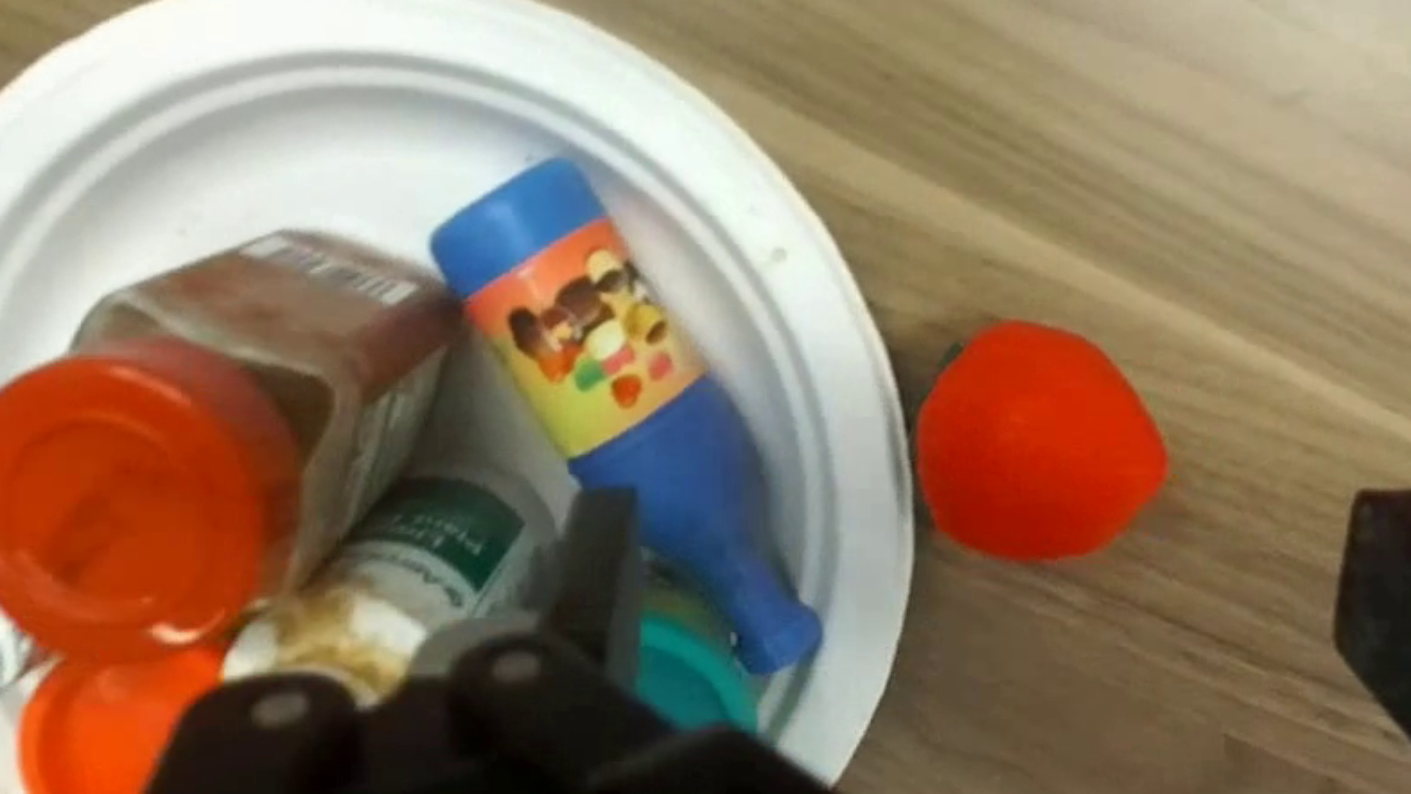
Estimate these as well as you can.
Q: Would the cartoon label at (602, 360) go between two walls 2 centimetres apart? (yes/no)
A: no
